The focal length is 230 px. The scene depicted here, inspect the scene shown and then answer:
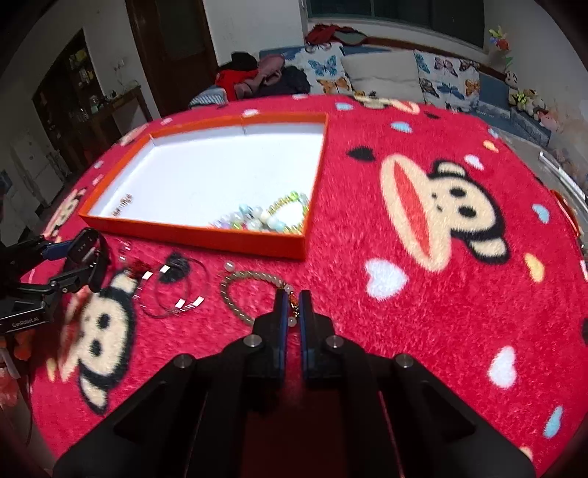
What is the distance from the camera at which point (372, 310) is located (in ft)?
0.44

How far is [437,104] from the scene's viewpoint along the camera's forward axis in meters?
1.16

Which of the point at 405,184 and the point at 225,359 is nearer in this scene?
the point at 225,359

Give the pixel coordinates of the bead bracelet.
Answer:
(243, 291)

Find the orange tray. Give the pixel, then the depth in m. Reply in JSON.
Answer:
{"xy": [199, 234], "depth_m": 0.157}

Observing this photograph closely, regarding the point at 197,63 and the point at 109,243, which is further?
the point at 197,63

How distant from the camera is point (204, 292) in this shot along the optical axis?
15.4cm

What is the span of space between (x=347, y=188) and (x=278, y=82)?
4.572 ft

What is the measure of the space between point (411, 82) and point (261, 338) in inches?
72.14

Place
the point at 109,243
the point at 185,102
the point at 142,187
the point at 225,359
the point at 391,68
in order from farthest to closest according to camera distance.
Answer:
the point at 185,102, the point at 391,68, the point at 142,187, the point at 109,243, the point at 225,359

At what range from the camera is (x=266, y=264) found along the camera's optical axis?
0.16 meters

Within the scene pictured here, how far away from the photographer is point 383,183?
204mm

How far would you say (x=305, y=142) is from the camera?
10.13 inches

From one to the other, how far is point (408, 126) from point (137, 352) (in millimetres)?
409

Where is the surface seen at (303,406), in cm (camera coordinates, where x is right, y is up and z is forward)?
(0.5, -9.3, 10.1)

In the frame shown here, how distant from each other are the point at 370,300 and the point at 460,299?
2.75 inches

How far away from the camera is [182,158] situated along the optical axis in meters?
0.27

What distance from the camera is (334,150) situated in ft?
0.81

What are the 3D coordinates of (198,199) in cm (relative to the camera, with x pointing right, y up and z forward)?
(-9.9, 4.1, 21.4)
